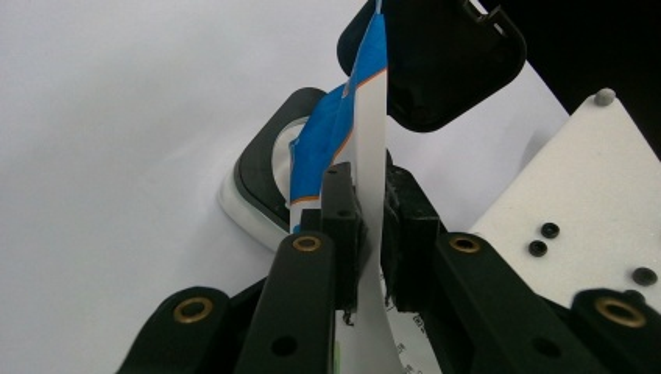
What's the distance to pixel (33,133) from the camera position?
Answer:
Roughly 19.5 cm from the viewpoint.
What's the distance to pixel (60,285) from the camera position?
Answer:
Roughly 18.5 cm from the viewpoint.
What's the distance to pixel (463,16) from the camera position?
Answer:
Roughly 14.9 cm from the viewpoint.
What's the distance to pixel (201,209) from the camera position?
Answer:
Roughly 22.6 cm from the viewpoint.
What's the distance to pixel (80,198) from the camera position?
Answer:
Roughly 19.8 cm from the viewpoint.
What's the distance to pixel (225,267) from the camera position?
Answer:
Roughly 22.4 cm from the viewpoint.
